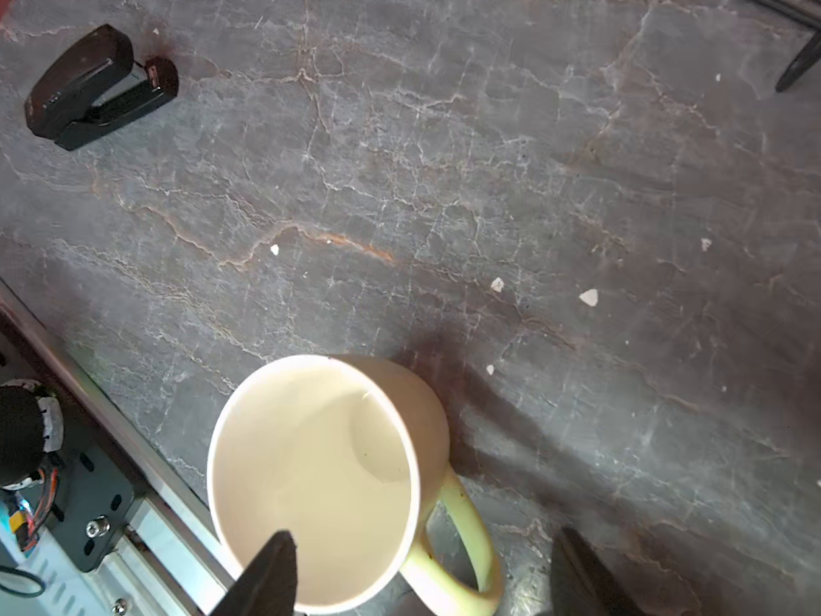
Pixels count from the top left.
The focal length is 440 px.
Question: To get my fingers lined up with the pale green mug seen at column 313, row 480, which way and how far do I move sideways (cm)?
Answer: left by 5

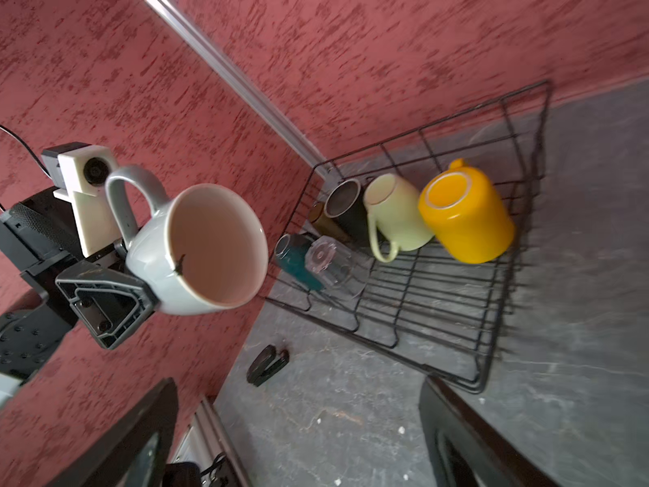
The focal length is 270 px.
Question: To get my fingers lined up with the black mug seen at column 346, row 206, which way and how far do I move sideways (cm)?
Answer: right by 9

